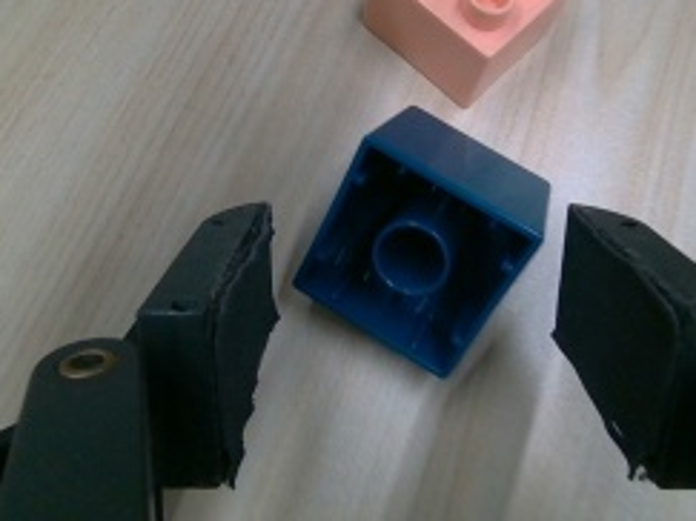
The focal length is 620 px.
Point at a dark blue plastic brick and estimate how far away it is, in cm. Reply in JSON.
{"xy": [431, 230], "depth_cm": 8.8}
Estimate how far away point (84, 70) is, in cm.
13.2
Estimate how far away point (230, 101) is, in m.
0.133
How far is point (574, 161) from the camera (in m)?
0.136
